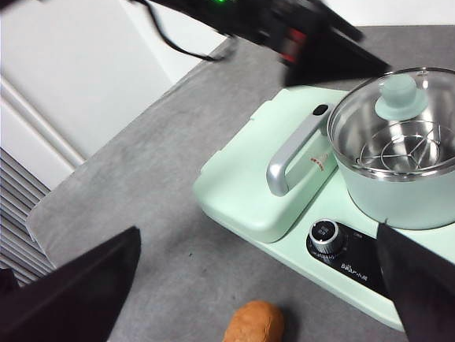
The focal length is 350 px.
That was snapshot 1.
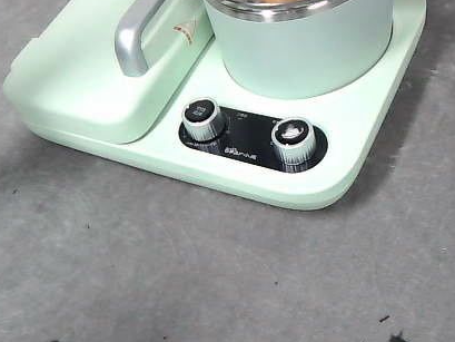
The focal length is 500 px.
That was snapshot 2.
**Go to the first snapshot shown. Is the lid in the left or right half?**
right

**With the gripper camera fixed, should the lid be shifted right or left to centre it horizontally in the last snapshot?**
right

